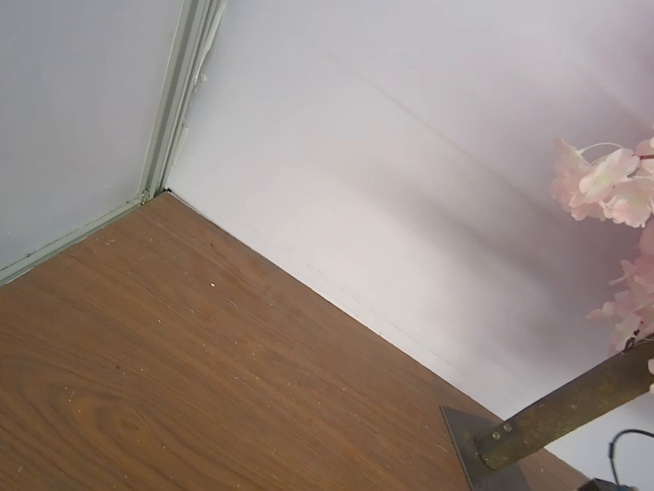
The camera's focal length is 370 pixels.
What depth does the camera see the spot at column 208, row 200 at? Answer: It's roughly 66.5 cm from the lens.
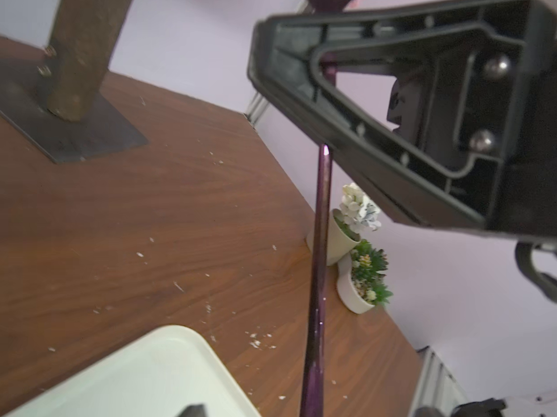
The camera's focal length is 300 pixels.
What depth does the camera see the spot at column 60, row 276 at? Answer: It's roughly 30.1 cm from the lens.
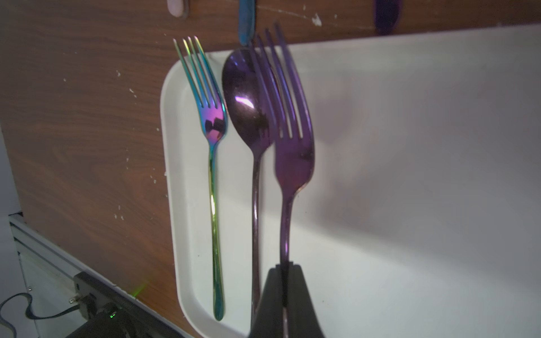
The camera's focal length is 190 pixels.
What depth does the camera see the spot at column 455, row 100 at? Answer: It's roughly 8.8 cm from the lens.
